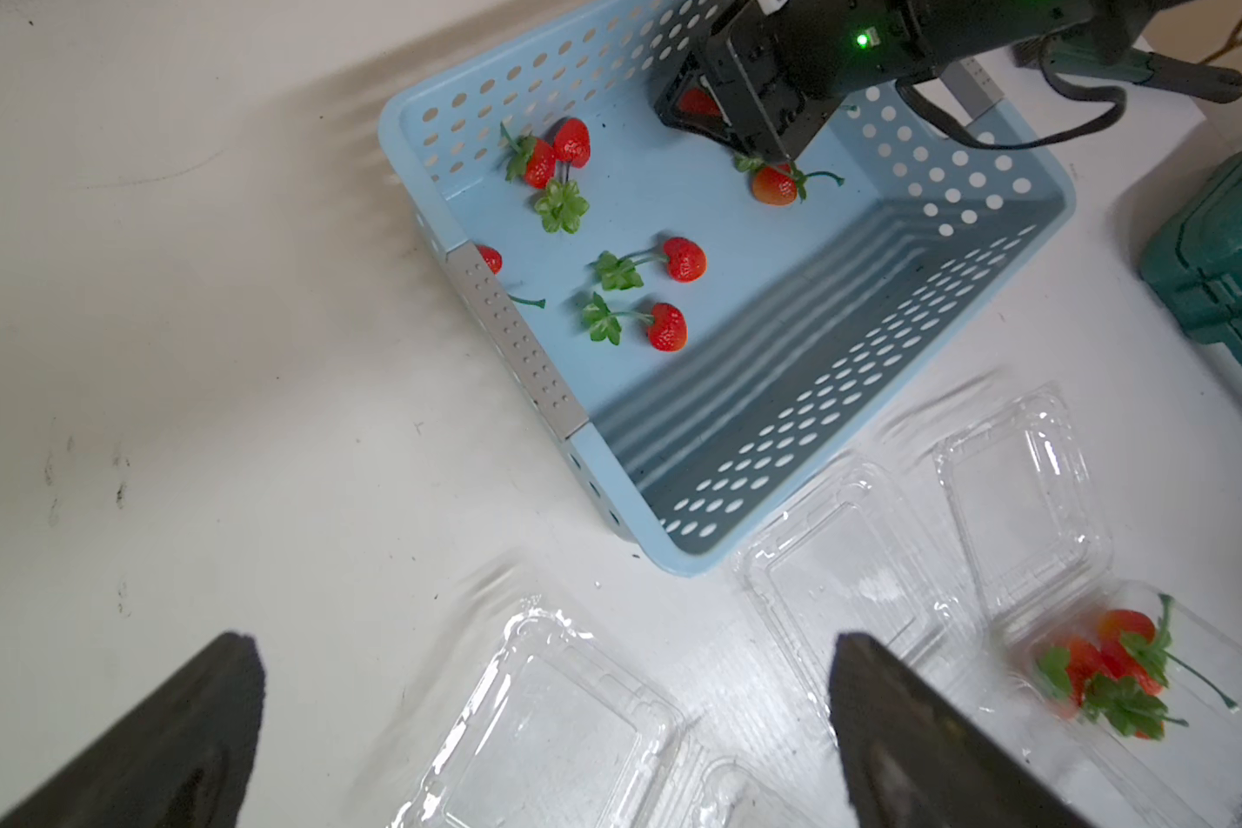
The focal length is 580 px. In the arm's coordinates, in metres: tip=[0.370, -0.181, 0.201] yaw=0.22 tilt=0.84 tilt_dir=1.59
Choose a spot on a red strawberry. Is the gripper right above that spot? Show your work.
Red strawberry: at (684, 257)
Going straight down, the gripper lands at: (459, 597)
Error right in the image: about 0.114 m
Error up in the image: about 0.163 m
Image right, in the arm's axes = (cos(yaw), sin(yaw)) = (cos(0.22), sin(0.22)) = (0.976, 0.218)
Image up, in the arm's axes = (-sin(yaw), cos(yaw)) = (-0.218, 0.976)
Move = error right * image right + error up * image up = 0.114 * (0.976, 0.218) + 0.163 * (-0.218, 0.976) = (0.076, 0.184) m
Goal = tip + move = (0.370, -0.181) + (0.076, 0.184) = (0.446, 0.003) m
Distance to move = sqrt(0.076^2 + 0.184^2) = 0.199 m
Lined up (within 0.02 m)? 0.199 >= 0.02, so no
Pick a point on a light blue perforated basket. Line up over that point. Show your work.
Light blue perforated basket: at (841, 285)
Going straight down, the gripper lands at: (459, 597)
Error right in the image: about 0.220 m
Error up in the image: about 0.160 m
Image right, in the arm's axes = (cos(yaw), sin(yaw)) = (cos(0.22), sin(0.22)) = (0.976, 0.218)
Image up, in the arm's axes = (-sin(yaw), cos(yaw)) = (-0.218, 0.976)
Move = error right * image right + error up * image up = 0.220 * (0.976, 0.218) + 0.160 * (-0.218, 0.976) = (0.180, 0.204) m
Goal = tip + move = (0.370, -0.181) + (0.180, 0.204) = (0.550, 0.023) m
Distance to move = sqrt(0.180^2 + 0.204^2) = 0.272 m
Already lined up (within 0.02 m)? 0.272 >= 0.02, so no
